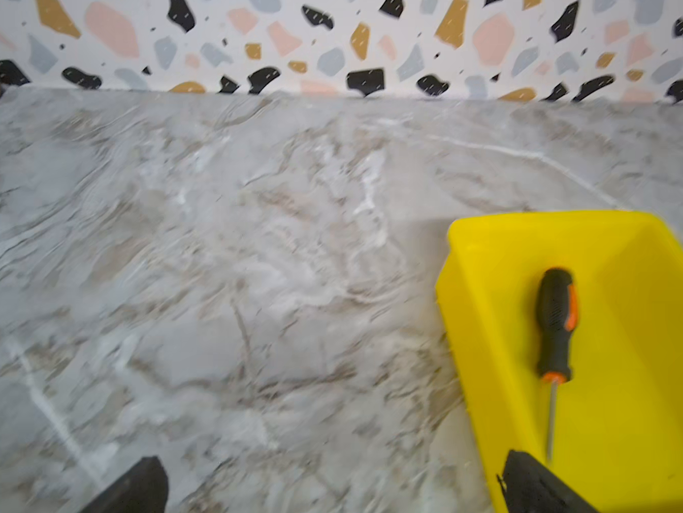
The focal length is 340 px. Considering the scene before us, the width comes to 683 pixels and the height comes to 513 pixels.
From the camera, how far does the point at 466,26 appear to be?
469 mm

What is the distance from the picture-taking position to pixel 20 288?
0.295 meters

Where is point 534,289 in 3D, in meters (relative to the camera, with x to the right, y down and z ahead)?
(0.177, 0.029, 0.314)

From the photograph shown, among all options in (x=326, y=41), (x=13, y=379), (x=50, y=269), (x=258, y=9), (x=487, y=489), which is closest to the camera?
(x=487, y=489)

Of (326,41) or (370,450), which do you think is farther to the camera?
(326,41)

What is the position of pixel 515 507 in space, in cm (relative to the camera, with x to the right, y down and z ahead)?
(4.5, 6.0, 8.4)

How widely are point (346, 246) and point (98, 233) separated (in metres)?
0.241

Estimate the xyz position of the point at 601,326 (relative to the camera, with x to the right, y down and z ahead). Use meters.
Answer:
(0.227, 0.058, 0.298)

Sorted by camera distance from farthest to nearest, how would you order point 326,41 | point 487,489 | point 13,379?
1. point 326,41
2. point 13,379
3. point 487,489

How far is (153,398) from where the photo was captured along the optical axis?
0.819 feet

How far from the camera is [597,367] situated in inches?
10.87

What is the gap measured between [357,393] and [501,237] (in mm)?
165

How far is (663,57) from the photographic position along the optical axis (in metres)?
0.515

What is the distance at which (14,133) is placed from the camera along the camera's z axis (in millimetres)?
408

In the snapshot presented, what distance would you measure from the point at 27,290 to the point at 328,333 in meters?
0.266

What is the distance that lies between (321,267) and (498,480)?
0.204 meters

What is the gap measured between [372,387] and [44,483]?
0.230m

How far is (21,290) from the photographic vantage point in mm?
294

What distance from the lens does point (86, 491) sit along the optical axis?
21.5 cm

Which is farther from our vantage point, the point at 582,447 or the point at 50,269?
the point at 50,269

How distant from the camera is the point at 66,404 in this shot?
0.244 meters

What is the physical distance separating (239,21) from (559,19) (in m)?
0.415
